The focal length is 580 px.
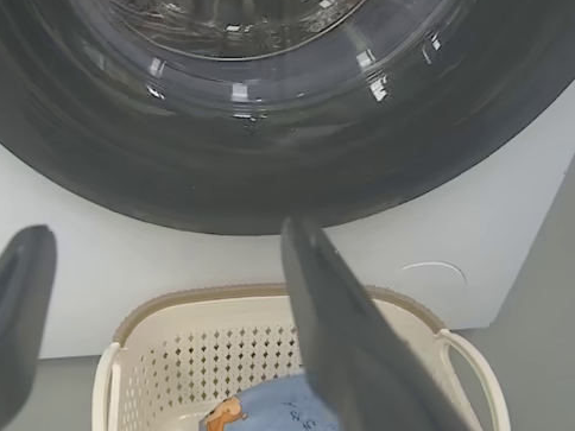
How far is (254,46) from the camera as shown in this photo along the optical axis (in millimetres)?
468

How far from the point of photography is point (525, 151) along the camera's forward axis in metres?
0.550

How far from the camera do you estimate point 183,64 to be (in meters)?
0.448

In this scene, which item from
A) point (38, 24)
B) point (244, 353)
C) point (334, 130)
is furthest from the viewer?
point (244, 353)

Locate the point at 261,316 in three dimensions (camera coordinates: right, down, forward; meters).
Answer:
(-0.027, 0.098, 0.565)

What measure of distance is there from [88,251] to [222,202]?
142 millimetres

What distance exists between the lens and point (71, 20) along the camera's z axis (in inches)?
14.91

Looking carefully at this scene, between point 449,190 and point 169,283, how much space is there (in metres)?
0.272

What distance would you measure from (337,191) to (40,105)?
235 mm

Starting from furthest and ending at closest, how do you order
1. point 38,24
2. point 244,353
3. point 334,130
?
1. point 244,353
2. point 334,130
3. point 38,24

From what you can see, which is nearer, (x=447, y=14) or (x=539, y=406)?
(x=447, y=14)

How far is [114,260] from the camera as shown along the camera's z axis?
0.520 m

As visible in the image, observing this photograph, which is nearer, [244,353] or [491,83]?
[491,83]

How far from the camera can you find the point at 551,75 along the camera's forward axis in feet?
1.439

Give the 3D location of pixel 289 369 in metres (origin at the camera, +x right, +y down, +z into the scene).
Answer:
(-0.002, 0.158, 0.609)

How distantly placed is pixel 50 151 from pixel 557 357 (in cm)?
60.1

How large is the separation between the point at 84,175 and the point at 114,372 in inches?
6.61

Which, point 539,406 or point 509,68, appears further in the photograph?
point 539,406

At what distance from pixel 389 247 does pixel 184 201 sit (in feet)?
0.744

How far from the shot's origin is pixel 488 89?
0.443 meters

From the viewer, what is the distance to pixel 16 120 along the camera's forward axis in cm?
38.1

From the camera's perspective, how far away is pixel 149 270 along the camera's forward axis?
1.759ft

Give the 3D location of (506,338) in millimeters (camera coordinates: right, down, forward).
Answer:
(245, 142, 731)
